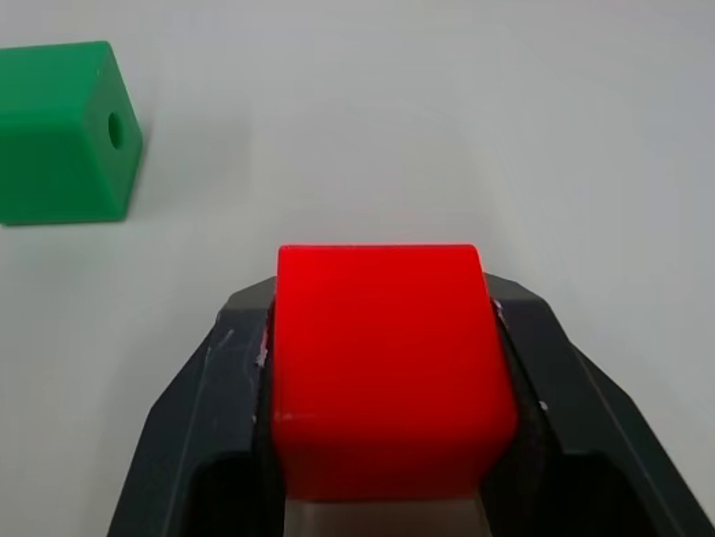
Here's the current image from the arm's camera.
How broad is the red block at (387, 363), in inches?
approximately 1 in
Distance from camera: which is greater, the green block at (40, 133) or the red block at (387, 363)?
the green block
